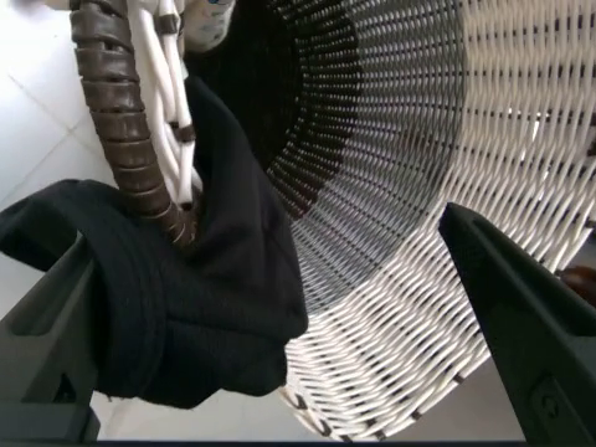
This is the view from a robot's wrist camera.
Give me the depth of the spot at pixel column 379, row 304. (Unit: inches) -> 16.8 in
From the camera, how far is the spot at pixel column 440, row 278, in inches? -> 16.2 in
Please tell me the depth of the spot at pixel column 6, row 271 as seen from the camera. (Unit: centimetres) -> 53.1 cm
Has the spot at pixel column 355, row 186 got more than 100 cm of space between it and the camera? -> No
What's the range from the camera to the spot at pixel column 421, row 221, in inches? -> 18.0 in
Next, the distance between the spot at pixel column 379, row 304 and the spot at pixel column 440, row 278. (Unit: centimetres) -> 6.5 cm
